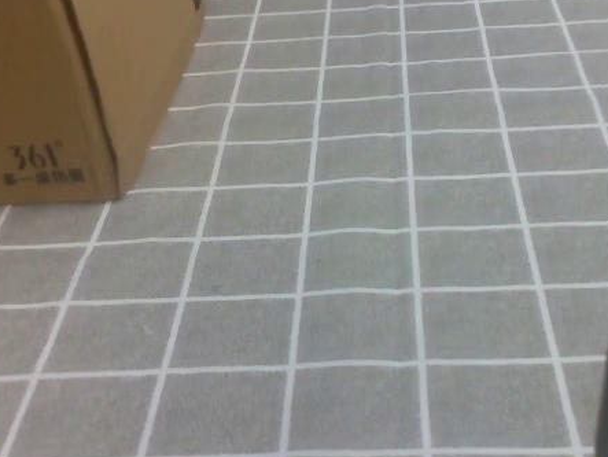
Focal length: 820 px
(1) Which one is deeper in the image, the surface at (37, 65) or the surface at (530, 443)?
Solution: I'd go with the surface at (37, 65).
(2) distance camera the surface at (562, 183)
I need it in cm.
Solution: 38.2 cm from the camera.
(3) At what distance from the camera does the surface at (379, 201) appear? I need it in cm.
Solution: Roughly 38.5 cm from the viewpoint.
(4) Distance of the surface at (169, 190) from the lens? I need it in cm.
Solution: Approximately 40.8 cm.
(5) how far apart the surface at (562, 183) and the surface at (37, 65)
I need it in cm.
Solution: It comes to 24.1 cm.
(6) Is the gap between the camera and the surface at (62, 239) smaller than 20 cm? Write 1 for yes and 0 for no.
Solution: 0
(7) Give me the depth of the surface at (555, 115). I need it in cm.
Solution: Its depth is about 42.7 cm.
